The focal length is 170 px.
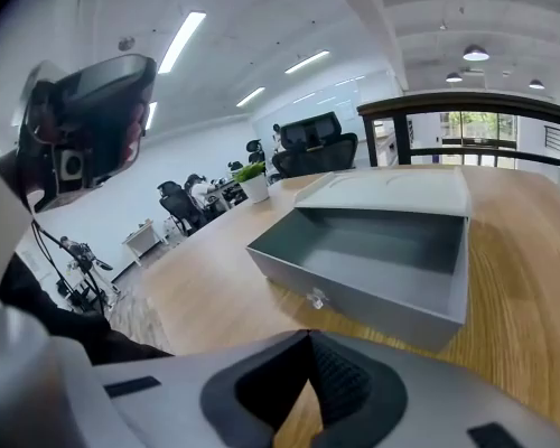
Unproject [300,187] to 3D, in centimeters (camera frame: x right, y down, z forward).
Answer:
(8.4, -15.2, 69.7)

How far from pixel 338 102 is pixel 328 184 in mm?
5346

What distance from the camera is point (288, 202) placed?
572mm

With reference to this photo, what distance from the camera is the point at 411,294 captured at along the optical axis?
13.5 centimetres

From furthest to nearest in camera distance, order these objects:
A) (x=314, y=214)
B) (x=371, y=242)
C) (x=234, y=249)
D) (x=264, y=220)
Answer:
1. (x=264, y=220)
2. (x=234, y=249)
3. (x=314, y=214)
4. (x=371, y=242)

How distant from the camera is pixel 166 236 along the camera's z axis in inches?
196.21

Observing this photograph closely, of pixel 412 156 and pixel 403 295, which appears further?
pixel 412 156

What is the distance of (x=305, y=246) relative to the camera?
282mm

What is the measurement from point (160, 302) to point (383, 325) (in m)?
0.417

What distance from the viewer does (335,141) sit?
0.903 m

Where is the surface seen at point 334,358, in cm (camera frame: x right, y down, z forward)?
(2.6, 6.8, 6.7)

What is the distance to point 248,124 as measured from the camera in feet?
20.979

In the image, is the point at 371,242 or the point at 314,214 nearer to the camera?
the point at 371,242

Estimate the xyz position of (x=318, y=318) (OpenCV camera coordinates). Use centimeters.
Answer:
(4.0, 10.2, 16.1)

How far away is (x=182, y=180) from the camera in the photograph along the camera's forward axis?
5202mm

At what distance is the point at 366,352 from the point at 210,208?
2.760 metres

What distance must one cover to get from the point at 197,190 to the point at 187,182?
14.45 inches

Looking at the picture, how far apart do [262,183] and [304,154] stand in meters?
0.420

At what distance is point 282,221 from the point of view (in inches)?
10.51

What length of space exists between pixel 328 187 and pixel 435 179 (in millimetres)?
177

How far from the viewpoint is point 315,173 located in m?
1.040

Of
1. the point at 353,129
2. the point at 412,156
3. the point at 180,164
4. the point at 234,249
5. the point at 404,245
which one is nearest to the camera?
the point at 404,245

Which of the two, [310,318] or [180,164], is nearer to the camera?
[310,318]
